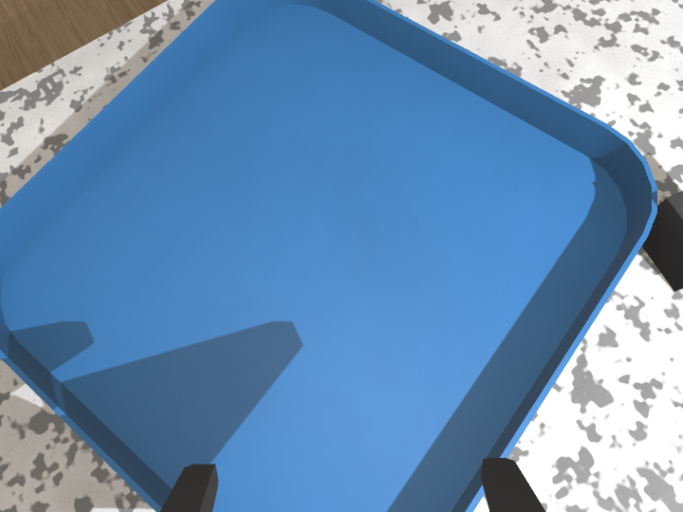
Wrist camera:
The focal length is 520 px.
Could you tell me how far apart the point at (x=553, y=479) and the tray near (x=316, y=261) really are?
Answer:
~0.131 m
By how much does the camera's distance to the point at (x=153, y=16) exceed its distance to the point at (x=639, y=416)?
Answer:
Just about 0.090 m.
When you look at this photo, can you tell me which of the two, the point at (x=624, y=186) or the point at (x=553, y=479), is positioned farther away from the camera that took it?
Answer:
The point at (x=624, y=186), by depth.
